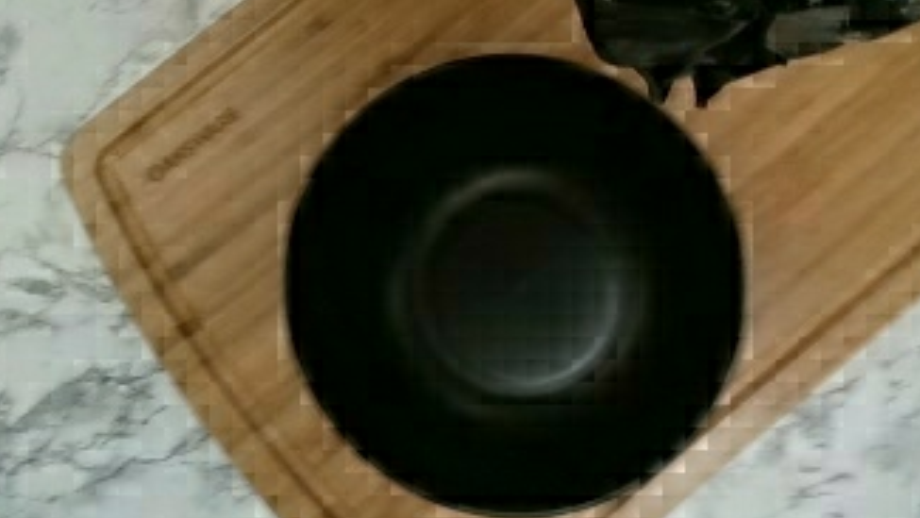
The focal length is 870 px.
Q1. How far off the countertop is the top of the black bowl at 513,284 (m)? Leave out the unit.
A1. 0.081

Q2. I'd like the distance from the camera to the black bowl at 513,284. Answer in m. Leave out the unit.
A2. 0.375

